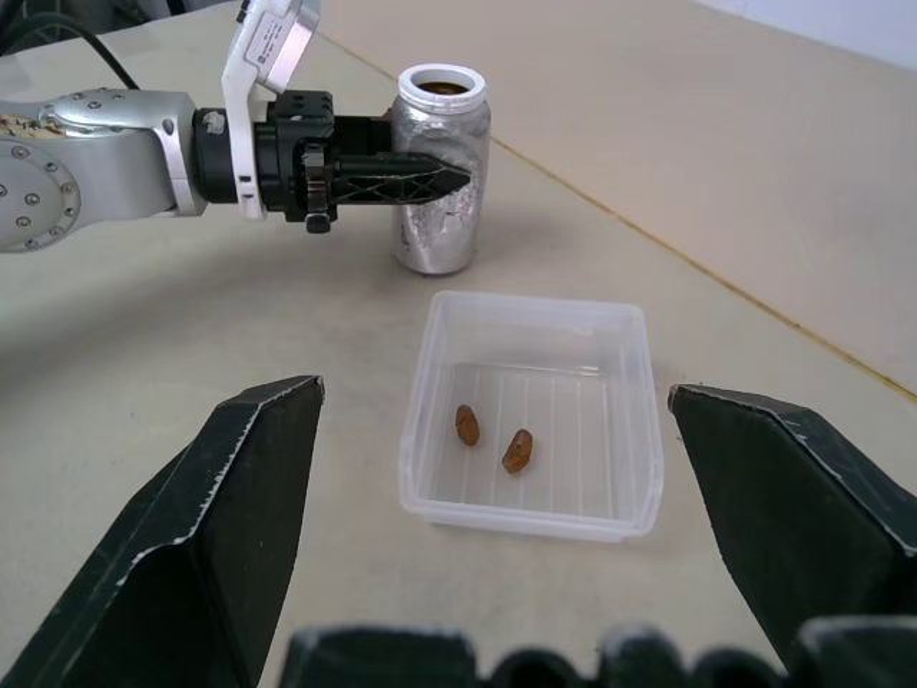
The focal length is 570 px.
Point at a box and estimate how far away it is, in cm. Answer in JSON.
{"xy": [529, 420], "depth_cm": 27.4}
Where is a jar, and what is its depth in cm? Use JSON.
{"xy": [442, 231], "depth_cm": 32.0}
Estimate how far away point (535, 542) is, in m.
0.233
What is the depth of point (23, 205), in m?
0.243
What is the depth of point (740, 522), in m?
0.082
